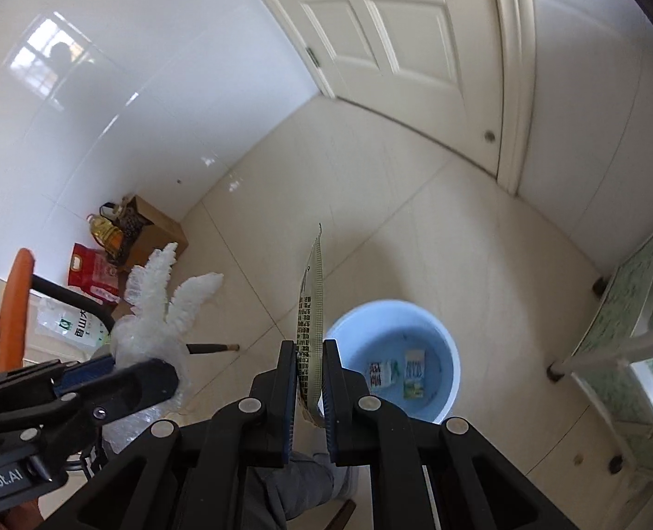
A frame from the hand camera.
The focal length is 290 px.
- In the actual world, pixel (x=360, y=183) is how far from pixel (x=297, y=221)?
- roughly 26 cm
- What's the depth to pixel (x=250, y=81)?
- roughly 104 cm
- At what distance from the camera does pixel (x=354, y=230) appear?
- roughly 90 cm
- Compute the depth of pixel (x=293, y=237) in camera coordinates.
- roughly 97 cm
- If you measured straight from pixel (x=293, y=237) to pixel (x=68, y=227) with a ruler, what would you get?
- roughly 104 cm
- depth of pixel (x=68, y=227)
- roughly 88 cm
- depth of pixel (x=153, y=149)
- roughly 98 cm
